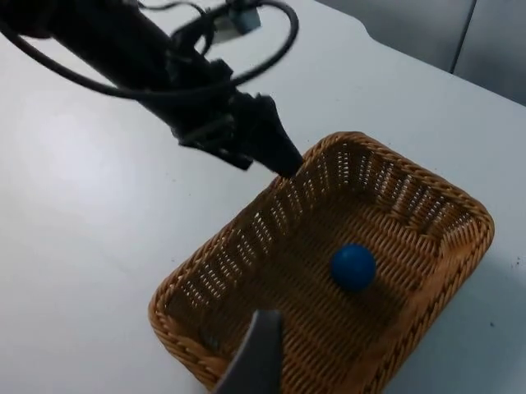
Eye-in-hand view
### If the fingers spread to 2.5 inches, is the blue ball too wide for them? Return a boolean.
False

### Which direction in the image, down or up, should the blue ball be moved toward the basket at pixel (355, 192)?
Up

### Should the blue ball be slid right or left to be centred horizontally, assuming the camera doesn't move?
Left

